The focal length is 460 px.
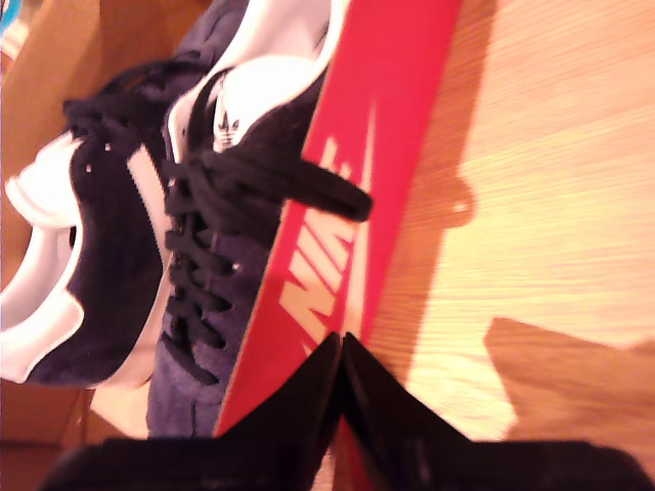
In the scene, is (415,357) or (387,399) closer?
(387,399)

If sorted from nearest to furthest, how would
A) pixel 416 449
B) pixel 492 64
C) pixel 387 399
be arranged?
1. pixel 416 449
2. pixel 387 399
3. pixel 492 64

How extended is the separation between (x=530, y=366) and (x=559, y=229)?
0.056 m

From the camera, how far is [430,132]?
0.792 feet

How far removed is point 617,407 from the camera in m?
0.159

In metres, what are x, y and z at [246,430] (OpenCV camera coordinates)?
(-0.015, 0.032, 0.081)

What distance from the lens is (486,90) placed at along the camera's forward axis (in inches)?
9.13

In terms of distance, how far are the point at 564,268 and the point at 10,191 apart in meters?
0.279

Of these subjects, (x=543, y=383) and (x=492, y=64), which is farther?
(x=492, y=64)

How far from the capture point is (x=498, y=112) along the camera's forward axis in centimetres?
22.4

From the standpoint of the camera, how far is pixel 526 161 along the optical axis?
20.7cm

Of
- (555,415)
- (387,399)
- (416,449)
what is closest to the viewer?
(416,449)

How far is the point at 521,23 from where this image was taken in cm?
23.4

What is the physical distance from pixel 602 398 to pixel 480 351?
4.5 centimetres

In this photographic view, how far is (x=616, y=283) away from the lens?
0.561ft

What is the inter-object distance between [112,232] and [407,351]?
0.169 metres

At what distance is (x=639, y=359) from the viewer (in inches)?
6.28

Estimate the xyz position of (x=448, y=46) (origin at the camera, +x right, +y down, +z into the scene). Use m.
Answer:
(0.061, -0.106, 0.249)

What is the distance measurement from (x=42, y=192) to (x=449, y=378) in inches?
9.15

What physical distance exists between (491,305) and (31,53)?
281 millimetres

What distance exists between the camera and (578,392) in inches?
6.56

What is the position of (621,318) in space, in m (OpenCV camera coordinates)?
(0.102, 0.026, 0.166)

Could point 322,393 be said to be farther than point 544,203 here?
No
